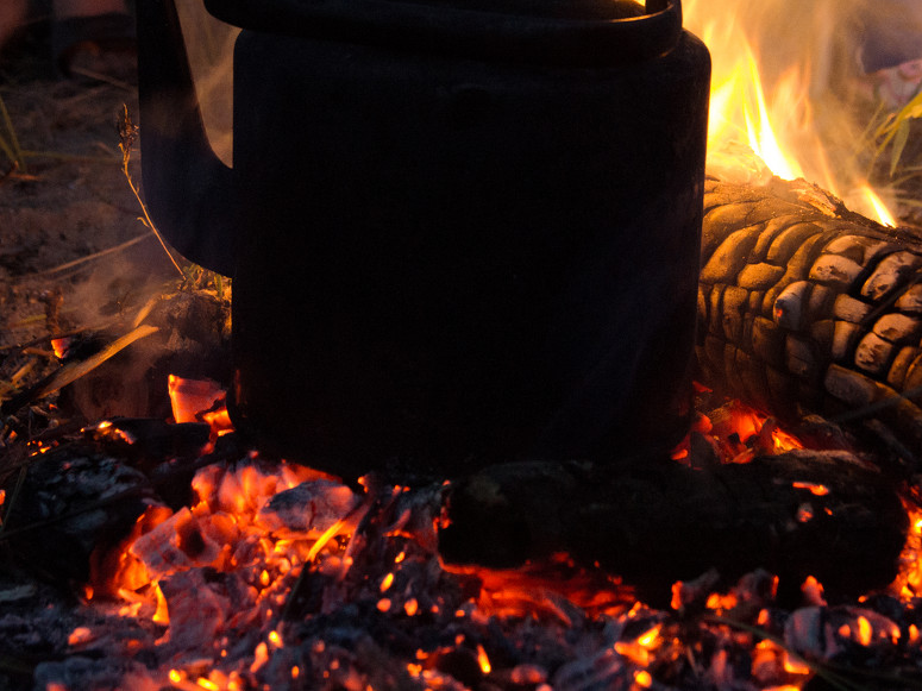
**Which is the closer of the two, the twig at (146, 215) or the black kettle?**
black kettle

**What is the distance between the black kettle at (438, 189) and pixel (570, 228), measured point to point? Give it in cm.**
6.0

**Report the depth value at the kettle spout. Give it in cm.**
64.8

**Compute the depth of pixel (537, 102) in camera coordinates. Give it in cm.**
55.6

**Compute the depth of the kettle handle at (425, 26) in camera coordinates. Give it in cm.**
54.1

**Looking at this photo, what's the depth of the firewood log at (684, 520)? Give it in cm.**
56.4

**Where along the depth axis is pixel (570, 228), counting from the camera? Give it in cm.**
57.7

